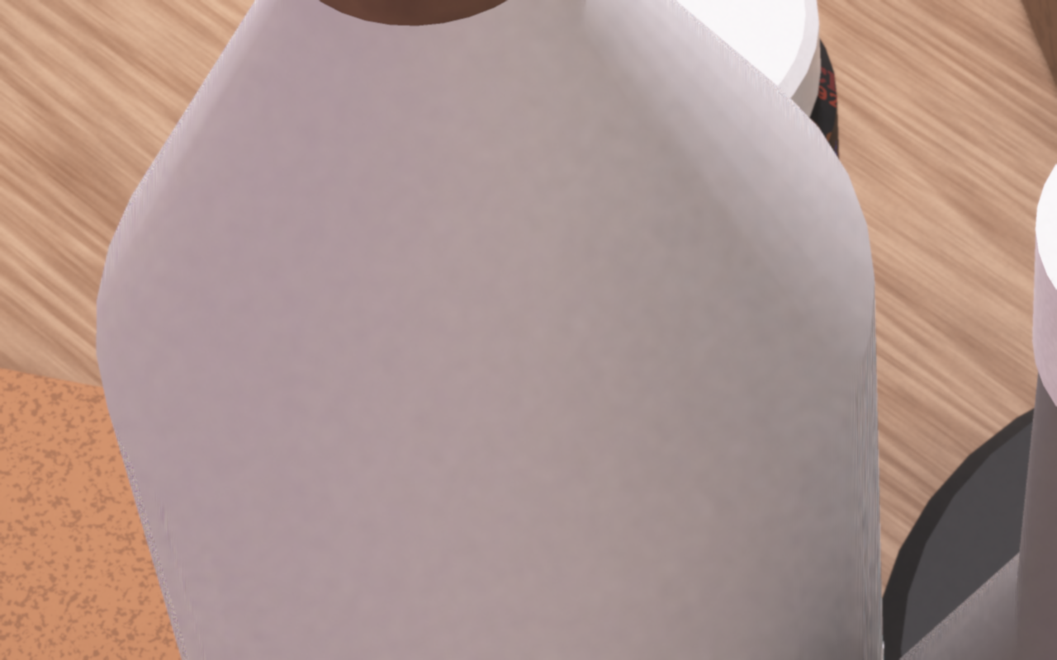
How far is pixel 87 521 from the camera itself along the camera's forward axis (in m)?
0.633

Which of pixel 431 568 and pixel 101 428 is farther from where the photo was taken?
pixel 101 428

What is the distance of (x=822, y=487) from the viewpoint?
43.1cm

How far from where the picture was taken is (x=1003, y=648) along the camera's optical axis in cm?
40.6

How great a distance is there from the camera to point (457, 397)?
0.404m

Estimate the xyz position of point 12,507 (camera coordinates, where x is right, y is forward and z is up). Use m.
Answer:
(-0.084, 0.636, -0.029)

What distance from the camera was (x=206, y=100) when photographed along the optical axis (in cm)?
41.9

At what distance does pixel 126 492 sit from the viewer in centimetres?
63.6

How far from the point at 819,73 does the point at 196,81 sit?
7.80 inches

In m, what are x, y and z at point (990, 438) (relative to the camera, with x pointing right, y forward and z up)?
(0.081, 0.689, -0.019)

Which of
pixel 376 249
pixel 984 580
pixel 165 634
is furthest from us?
pixel 984 580

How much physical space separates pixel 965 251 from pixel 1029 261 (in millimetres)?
12

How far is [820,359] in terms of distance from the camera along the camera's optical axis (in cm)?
42.5

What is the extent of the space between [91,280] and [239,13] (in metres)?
0.070

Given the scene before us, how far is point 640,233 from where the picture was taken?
404mm

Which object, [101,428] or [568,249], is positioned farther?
[101,428]

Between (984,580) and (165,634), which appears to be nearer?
(165,634)

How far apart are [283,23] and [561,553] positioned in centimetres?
6.3

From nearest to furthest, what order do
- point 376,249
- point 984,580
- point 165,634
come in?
point 376,249, point 165,634, point 984,580

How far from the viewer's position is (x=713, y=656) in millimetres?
435

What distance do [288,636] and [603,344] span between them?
0.173 feet

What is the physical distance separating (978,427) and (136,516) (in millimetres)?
163

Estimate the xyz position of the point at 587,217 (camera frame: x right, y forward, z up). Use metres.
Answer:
(0.006, 0.399, 0.011)
